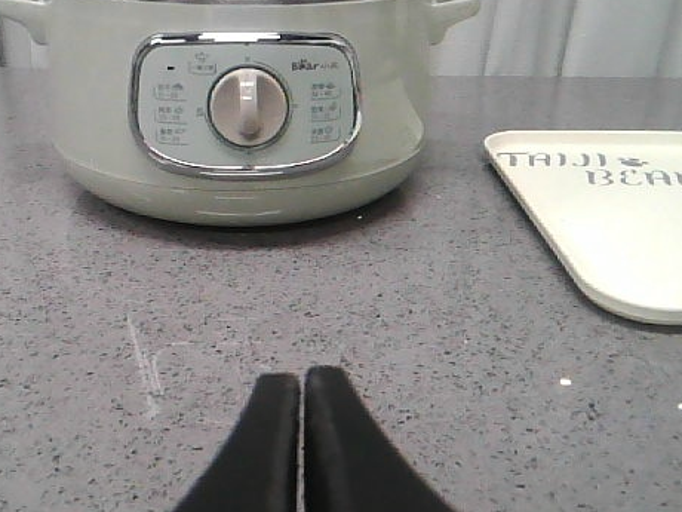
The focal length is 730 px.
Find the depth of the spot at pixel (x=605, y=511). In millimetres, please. 254 millimetres
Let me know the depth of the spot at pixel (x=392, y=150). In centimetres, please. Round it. 43 centimetres
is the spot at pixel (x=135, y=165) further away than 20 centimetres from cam yes
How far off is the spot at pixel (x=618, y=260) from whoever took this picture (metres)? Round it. 0.40 metres
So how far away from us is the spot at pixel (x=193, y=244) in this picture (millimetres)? 415 millimetres
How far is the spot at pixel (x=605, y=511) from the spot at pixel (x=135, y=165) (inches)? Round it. 11 inches
